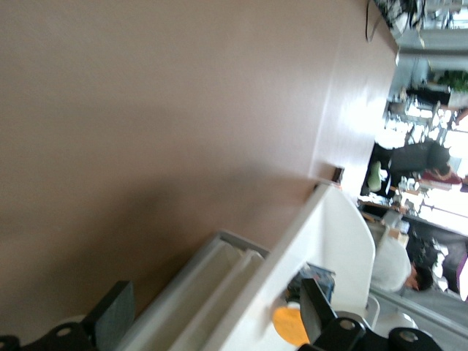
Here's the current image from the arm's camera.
left/right distance from the fingertips to the open drawer at (322, 241)
Use metres. A rough figure will do.
0.13 to the right
